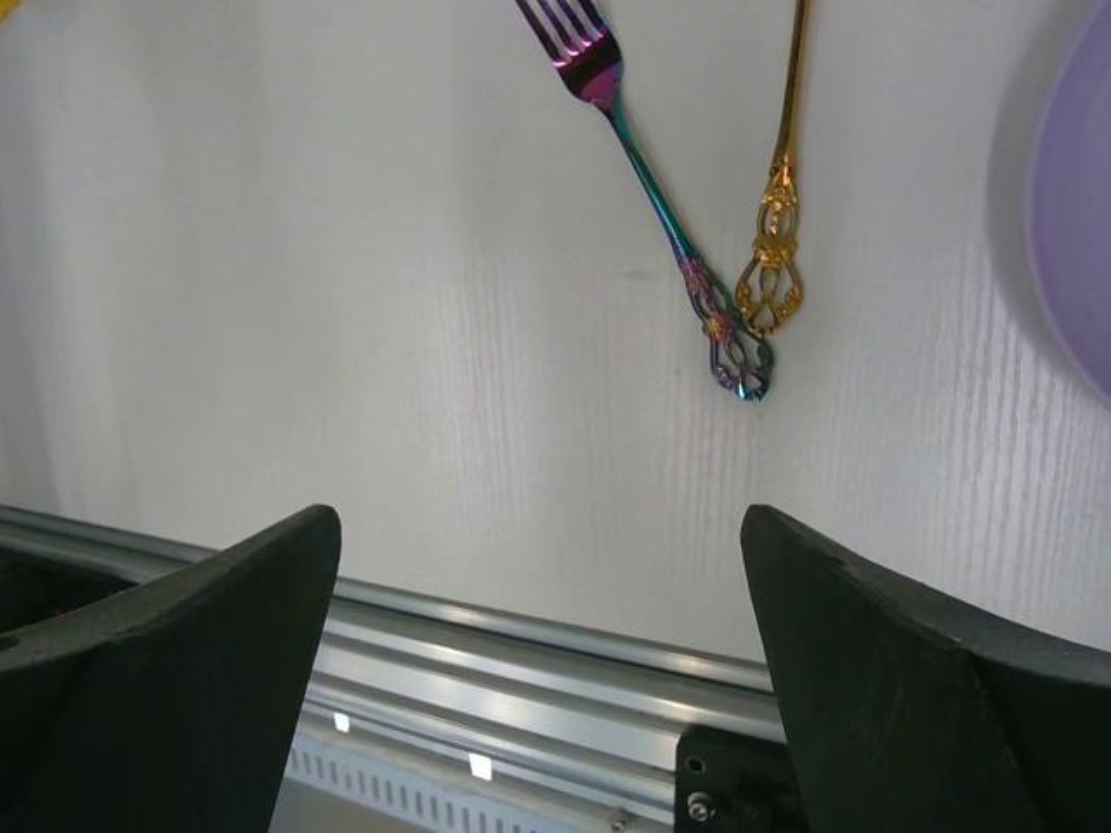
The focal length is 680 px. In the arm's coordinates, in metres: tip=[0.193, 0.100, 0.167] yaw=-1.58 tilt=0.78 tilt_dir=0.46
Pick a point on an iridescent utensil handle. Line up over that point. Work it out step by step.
Iridescent utensil handle: at (742, 360)
Going straight down, the gripper lands at: (693, 404)
Offset right in the picture ≈ 0.020 m
Offset up in the picture ≈ 0.020 m
Picture right, in the arm's axes = (cos(yaw), sin(yaw)) = (cos(-1.58), sin(-1.58)) = (-0.009, -1.000)
Picture up, in the arm's axes = (-sin(yaw), cos(yaw)) = (1.000, -0.009)
Move = offset right × picture right + offset up × picture up = 0.020 × (-0.009, -1.000) + 0.020 × (1.000, -0.009) = (0.020, -0.020) m
Target = tip + move = (0.193, 0.100) + (0.020, -0.020) = (0.213, 0.080) m
Distance to move = √(0.020² + (-0.020)²) = 0.028 m
Lined up before the move (within 0.02 m)? 0.028 ≥ 0.02, so no
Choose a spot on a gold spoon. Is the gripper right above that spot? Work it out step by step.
Gold spoon: at (769, 285)
Going straight down, the gripper lands at: (693, 404)
Offset right in the picture ≈ 0.029 m
Offset up in the picture ≈ 0.050 m
Picture right, in the arm's axes = (cos(yaw), sin(yaw)) = (cos(-1.58), sin(-1.58)) = (-0.009, -1.000)
Picture up, in the arm's axes = (-sin(yaw), cos(yaw)) = (1.000, -0.009)
Move = offset right × picture right + offset up × picture up = 0.029 × (-0.009, -1.000) + 0.050 × (1.000, -0.009) = (0.050, -0.029) m
Target = tip + move = (0.193, 0.100) + (0.050, -0.029) = (0.243, 0.071) m
Distance to move = √(0.050² + (-0.029)²) = 0.058 m
Lined up (within 0.02 m)? 0.058 ≥ 0.02, so no
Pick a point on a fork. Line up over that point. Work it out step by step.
Fork: at (577, 39)
Going straight down, the gripper lands at: (693, 404)
Offset right in the picture ≈ -0.051 m
Offset up in the picture ≈ 0.148 m
Picture right, in the arm's axes = (cos(yaw), sin(yaw)) = (cos(-1.58), sin(-1.58)) = (-0.009, -1.000)
Picture up, in the arm's axes = (-sin(yaw), cos(yaw)) = (1.000, -0.009)
Move = offset right × picture right + offset up × picture up = -0.051 × (-0.009, -1.000) + 0.148 × (1.000, -0.009) = (0.148, 0.050) m
Target = tip + move = (0.193, 0.100) + (0.148, 0.050) = (0.341, 0.150) m
Distance to move = √(0.148² + 0.050²) = 0.156 m
Lined up before the move (within 0.02 m)? 0.156 ≥ 0.02, so no
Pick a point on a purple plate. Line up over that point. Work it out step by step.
Purple plate: at (1070, 172)
Going straight down, the gripper lands at: (693, 404)
Offset right in the picture ≈ 0.122 m
Offset up in the picture ≈ 0.088 m
Picture right, in the arm's axes = (cos(yaw), sin(yaw)) = (cos(-1.58), sin(-1.58)) = (-0.009, -1.000)
Picture up, in the arm's axes = (-sin(yaw), cos(yaw)) = (1.000, -0.009)
Move = offset right × picture right + offset up × picture up = 0.122 × (-0.009, -1.000) + 0.088 × (1.000, -0.009) = (0.087, -0.123) m
Target = tip + move = (0.193, 0.100) + (0.087, -0.123) = (0.280, -0.023) m
Distance to move = √(0.087² + (-0.123)²) = 0.151 m
Lined up before the move (within 0.02 m)? 0.151 ≥ 0.02, so no
